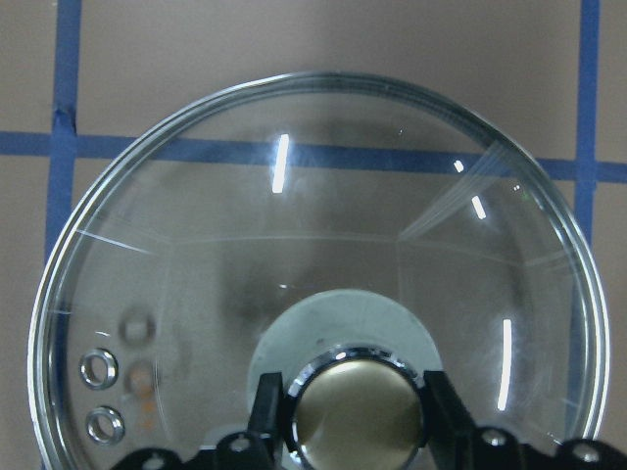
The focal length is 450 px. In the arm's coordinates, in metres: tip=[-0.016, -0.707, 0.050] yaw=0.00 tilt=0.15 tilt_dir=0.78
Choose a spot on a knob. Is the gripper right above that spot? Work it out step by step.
Knob: at (358, 405)
Where the gripper would land: (351, 399)
Error right in the image ≈ -0.003 m
Error up in the image ≈ 0.007 m
Image right, in the arm's axes = (cos(yaw), sin(yaw)) = (cos(0.00), sin(0.00)) = (1.000, 0.000)
Image up, in the arm's axes = (-sin(yaw), cos(yaw)) = (0.000, 1.000)
Move = error right × image right + error up × image up = -0.003 × (1.000, 0.000) + 0.007 × (0.000, 1.000) = (-0.003, 0.007) m
Goal = tip + move = (-0.016, -0.707) + (-0.003, 0.007) = (-0.019, -0.700) m
Length of the move = √((-0.003)² + 0.007²) = 0.008 m
Lined up (within 0.02 m)? 0.008 < 0.02, so yes
